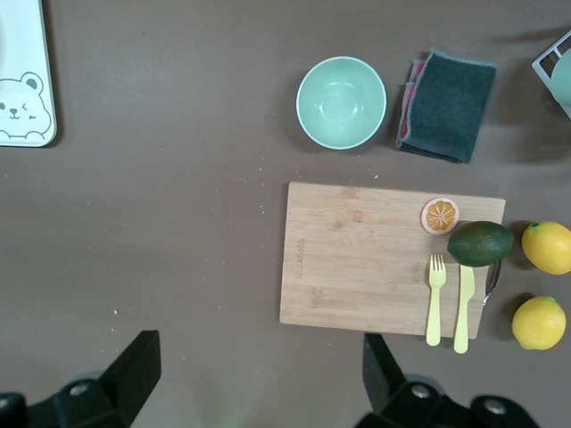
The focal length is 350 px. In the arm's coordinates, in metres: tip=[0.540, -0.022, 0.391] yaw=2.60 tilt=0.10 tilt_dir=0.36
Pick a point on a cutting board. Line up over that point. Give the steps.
Cutting board: at (358, 247)
Where the gripper would land: (293, 206)
Gap right in the image ≈ 0.101 m
Gap up in the image ≈ -0.064 m
Image right, in the arm's axes = (cos(yaw), sin(yaw)) = (cos(2.60), sin(2.60)) = (-0.857, 0.516)
Image up, in the arm's axes = (-sin(yaw), cos(yaw)) = (-0.516, -0.857)
Move = gap right × image right + gap up × image up = 0.101 × (-0.857, 0.516) + (-0.064) × (-0.516, -0.857) = (-0.054, 0.107) m
Target = tip + move = (0.540, -0.022) + (-0.054, 0.107) = (0.486, 0.085) m
Distance to move = √((-0.054)² + 0.107²) = 0.120 m
Lined up before the move (within 0.02 m)? 0.120 ≥ 0.02, so no
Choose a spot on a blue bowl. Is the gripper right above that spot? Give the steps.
Blue bowl: at (342, 95)
Where the gripper would land: (293, 206)
Gap right in the image ≈ 0.071 m
Gap up in the image ≈ 0.163 m
Image right, in the arm's axes = (cos(yaw), sin(yaw)) = (cos(2.60), sin(2.60)) = (-0.857, 0.516)
Image up, in the arm's axes = (-sin(yaw), cos(yaw)) = (-0.516, -0.857)
Move = gap right × image right + gap up × image up = 0.071 × (-0.857, 0.516) + 0.163 × (-0.516, -0.857) = (-0.145, -0.103) m
Target = tip + move = (0.540, -0.022) + (-0.145, -0.103) = (0.395, -0.125) m
Distance to move = √((-0.145)² + (-0.103)²) = 0.178 m
Lined up (within 0.02 m)? 0.178 ≥ 0.02, so no
